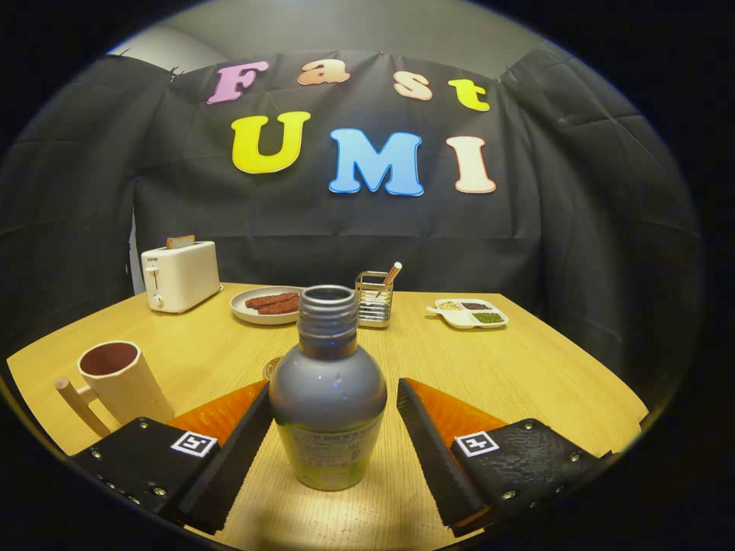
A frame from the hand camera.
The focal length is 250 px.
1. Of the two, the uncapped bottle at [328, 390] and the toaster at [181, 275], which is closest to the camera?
The uncapped bottle.
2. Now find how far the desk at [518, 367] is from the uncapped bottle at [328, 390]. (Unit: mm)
351mm.
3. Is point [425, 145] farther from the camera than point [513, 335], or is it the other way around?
Point [425, 145].
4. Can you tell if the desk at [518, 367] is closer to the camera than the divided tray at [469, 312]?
Yes.
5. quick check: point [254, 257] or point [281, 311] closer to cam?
Point [281, 311].
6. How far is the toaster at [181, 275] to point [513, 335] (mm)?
714mm.
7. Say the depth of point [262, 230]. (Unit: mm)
786mm.
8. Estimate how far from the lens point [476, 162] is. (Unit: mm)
754mm.
